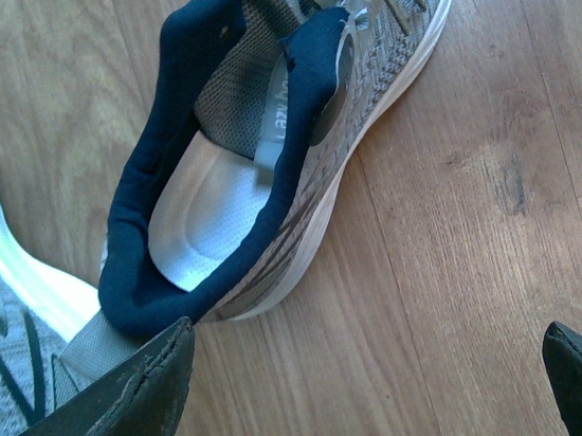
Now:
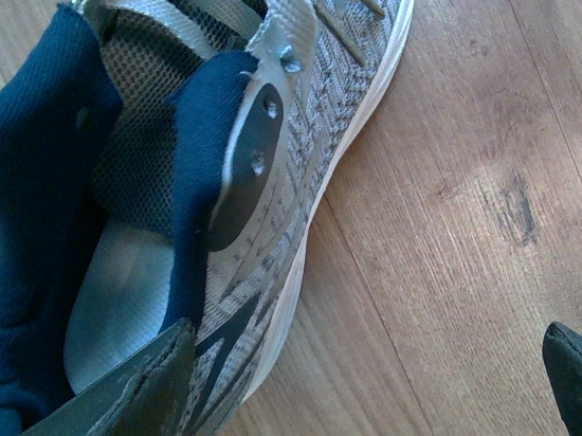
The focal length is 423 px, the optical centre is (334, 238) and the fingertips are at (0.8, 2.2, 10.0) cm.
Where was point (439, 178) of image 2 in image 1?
[452, 150]
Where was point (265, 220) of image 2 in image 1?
[335, 132]
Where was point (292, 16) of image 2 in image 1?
out of view
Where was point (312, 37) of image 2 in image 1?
[379, 4]
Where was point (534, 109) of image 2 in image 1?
[536, 106]
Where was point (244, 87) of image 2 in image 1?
[342, 30]
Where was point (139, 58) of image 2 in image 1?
[253, 14]
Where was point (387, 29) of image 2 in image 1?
[426, 21]
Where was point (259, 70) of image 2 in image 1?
[348, 22]
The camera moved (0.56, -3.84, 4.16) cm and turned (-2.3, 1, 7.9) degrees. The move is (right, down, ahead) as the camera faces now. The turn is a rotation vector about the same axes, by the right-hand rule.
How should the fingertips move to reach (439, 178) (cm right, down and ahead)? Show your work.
Same point in image 1: (452, 150)
Lens distortion: small
With the camera's turn undone = (452, 150) rotated by (2.3, -1, -7.9) degrees = (431, 118)
Shift in y = 118 − 178 = -60 px
Pixels from centre = 118 − 238 = -120 px
Depth = (focal length × move down − pixels from centre × move ahead) ÷ shift = (423 × (-3.84) − (-120) × 4.16) ÷ (-60) = (-1624.32 − (-499.2)) ÷ (-60) = -1125.12 ÷ (-60) = 18.8 cm
Right of the camera = (x − centre x) × depth ÷ focal length = (439 − 334) × 18.8 ÷ 423 = 4.7 cm
Down from the camera = (y − centre y) × depth ÷ focal length = (178 − 238) × 18.8 ÷ 423 = -2.7 cm
Offset = (right, down, depth) − fingertips = (4.7, -2.7, 18.8) − (0.8, 2.2, 10.0) = (3.9, -4.9, 8.8) cm
Would closing now pinch that exact spot? no
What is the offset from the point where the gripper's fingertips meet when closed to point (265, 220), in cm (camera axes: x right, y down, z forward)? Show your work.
Same point in image 1: (335, 132)
Lens distortion: small
With the camera's turn undone = (335, 132) rotated by (2.3, -1, -7.9) degrees = (312, 115)
Shift in y = 115 − 220 = -105 px
Pixels from centre = 115 − 238 = -123 px
Depth = (focal length × move down − pixels from centre × move ahead) ÷ shift = (423 × (-3.84) − (-123) × 4.16) ÷ (-105) = (-1624.32 − (-511.68)) ÷ (-105) = -1112.64 ÷ (-105) = 10.6 cm
Right of the camera = (x − centre x) × depth ÷ focal length = (265 − 334) × 10.6 ÷ 423 = -1.7 cm
Down from the camera = (y − centre y) × depth ÷ focal length = (220 − 238) × 10.6 ÷ 423 = -0.5 cm
Offset = (right, down, depth) − fingertips = (-1.7, -0.5, 10.6) − (0.8, 2.2, 10.0) = (-2.5, -2.7, 0.6) cm
Would closing now pinch that exact spot? no
